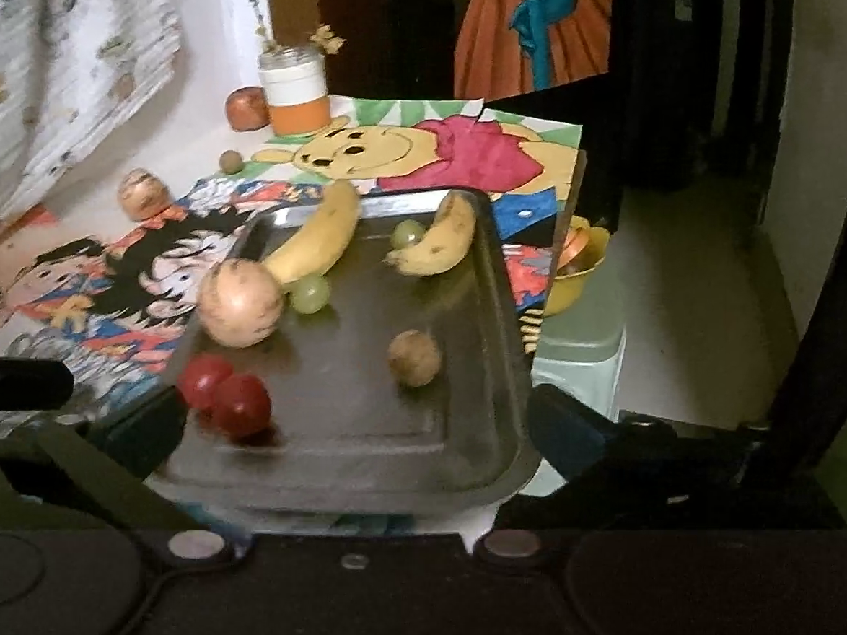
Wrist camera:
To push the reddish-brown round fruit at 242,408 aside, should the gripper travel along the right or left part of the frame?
Left
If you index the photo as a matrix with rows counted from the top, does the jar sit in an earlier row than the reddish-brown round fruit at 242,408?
Yes
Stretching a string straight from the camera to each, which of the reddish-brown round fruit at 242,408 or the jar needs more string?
The jar
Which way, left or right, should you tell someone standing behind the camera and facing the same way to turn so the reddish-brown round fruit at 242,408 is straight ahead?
Left
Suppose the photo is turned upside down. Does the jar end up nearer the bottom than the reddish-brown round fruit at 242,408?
Yes
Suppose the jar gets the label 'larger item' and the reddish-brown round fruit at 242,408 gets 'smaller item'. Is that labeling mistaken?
No
